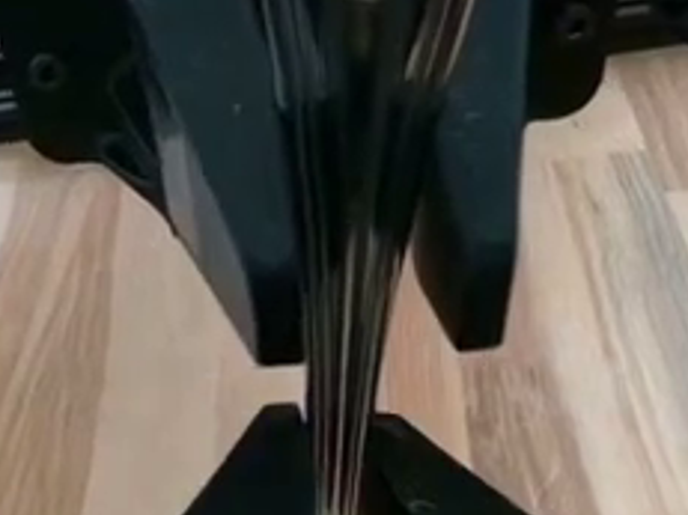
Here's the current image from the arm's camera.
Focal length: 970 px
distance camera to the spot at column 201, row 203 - 84 mm
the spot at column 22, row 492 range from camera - 334 mm
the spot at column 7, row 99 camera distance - 510 mm
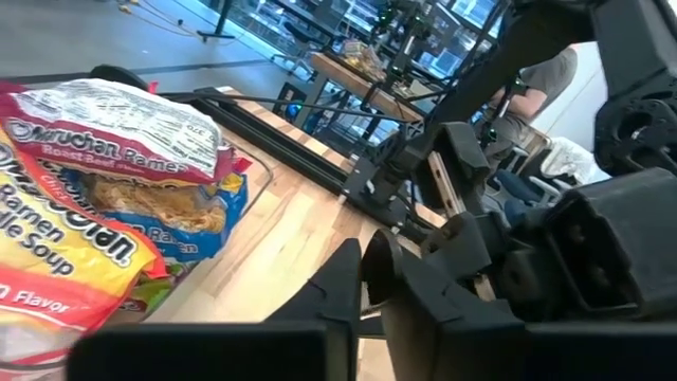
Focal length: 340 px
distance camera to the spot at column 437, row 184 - 225 mm
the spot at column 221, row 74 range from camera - 3231 mm
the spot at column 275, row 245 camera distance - 426 mm
